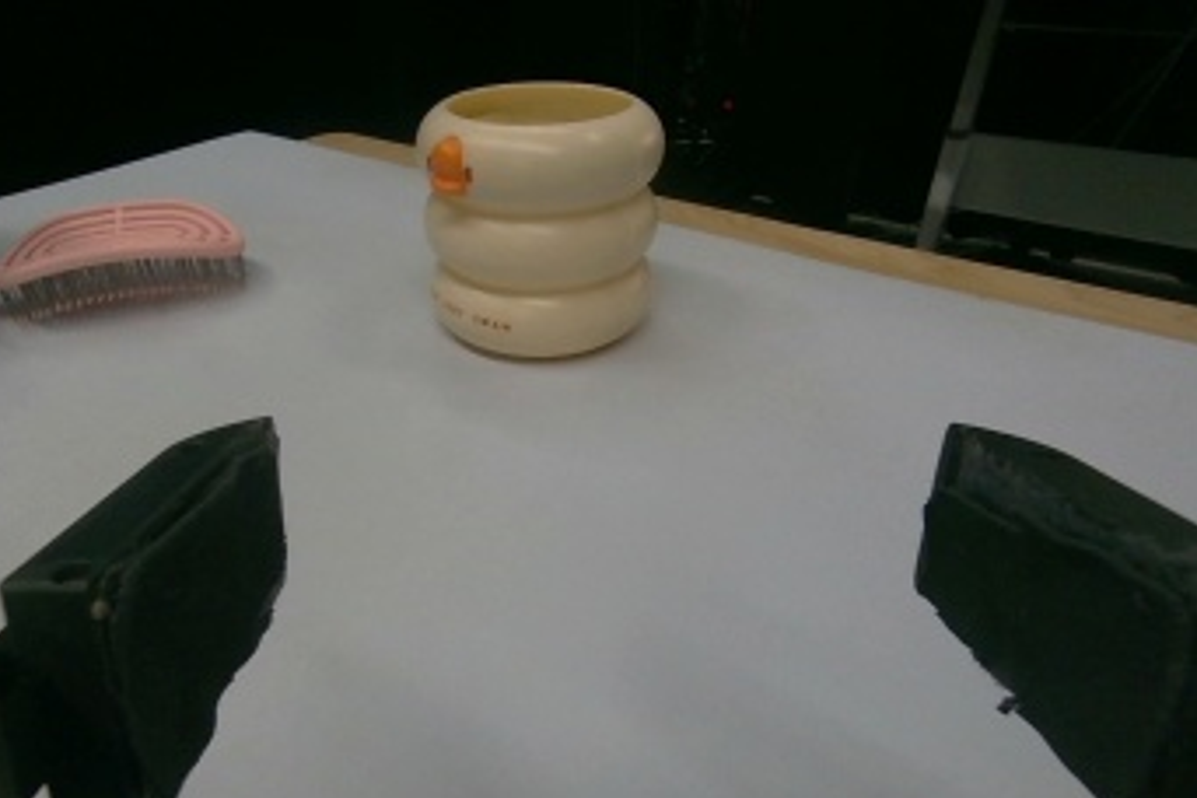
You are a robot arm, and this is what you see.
Hey, how wide's the cup at (537, 218)?
A) 252mm
B) 94mm
C) 413mm
D) 154mm
B
depth of the brush at (117, 257)
A) 95mm
B) 372mm
C) 188mm
B
What is the distance between the cup at (537, 218) and the brush at (117, 257), measured point to point?
A) 1011mm
B) 471mm
C) 220mm
C
